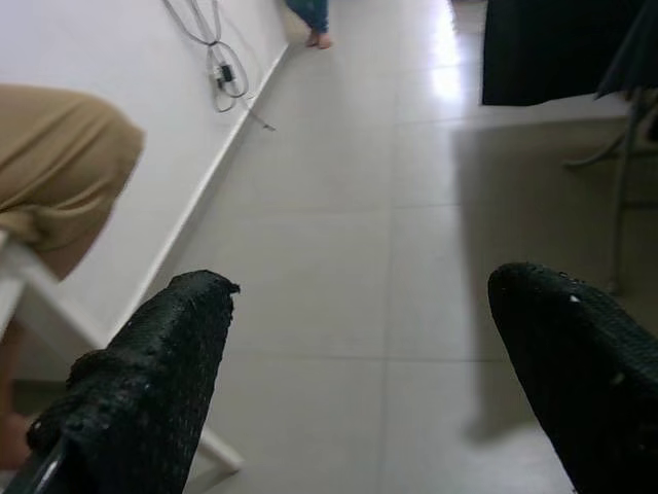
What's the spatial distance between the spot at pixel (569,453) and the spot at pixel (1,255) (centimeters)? 50.2
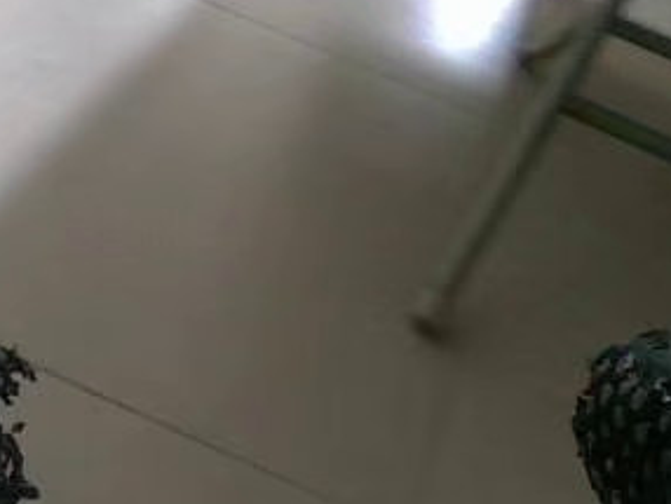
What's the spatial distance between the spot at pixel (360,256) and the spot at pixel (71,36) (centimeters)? 36.6
